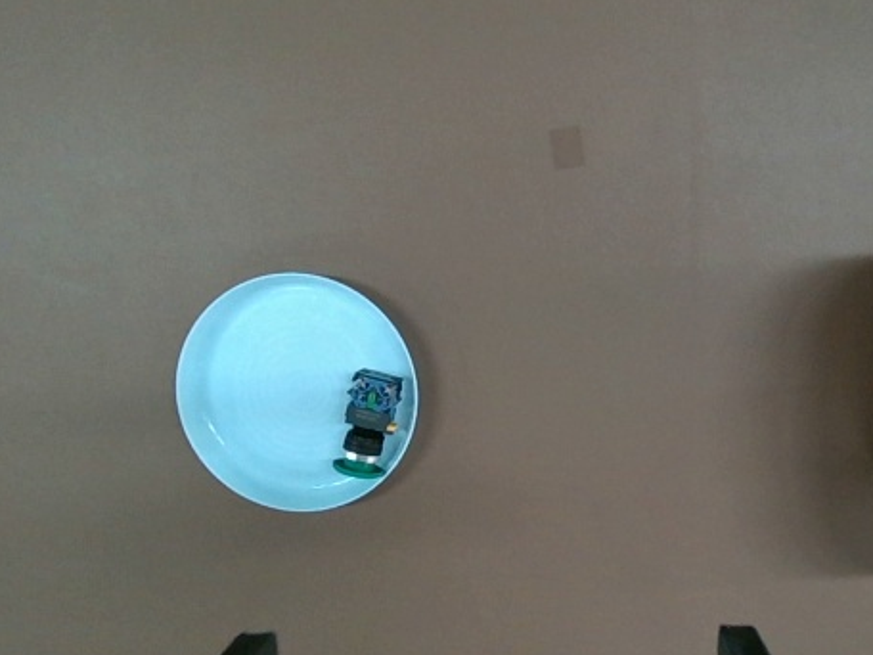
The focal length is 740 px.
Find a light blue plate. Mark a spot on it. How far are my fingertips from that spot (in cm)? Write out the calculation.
Where the fingertips would meet: at (503, 641), depth ≈ 16.4 cm
Light blue plate: at (268, 361), depth ≈ 57.3 cm
Forward = object depth - fingertip depth = 57.3 - 16.4 = 40.9 cm
Right of the fingertips ≈ -20.7 cm
Down from the fingertips ≈ -6.2 cm
Straight-line distance = sqrt(forward^2 + right^2 + down^2) = sqrt(40.9^2 + (-20.7)^2 + (-6.2)^2) = 46.3 cm
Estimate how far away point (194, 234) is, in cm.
56.2
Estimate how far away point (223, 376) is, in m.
0.574
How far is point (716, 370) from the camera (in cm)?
57.3
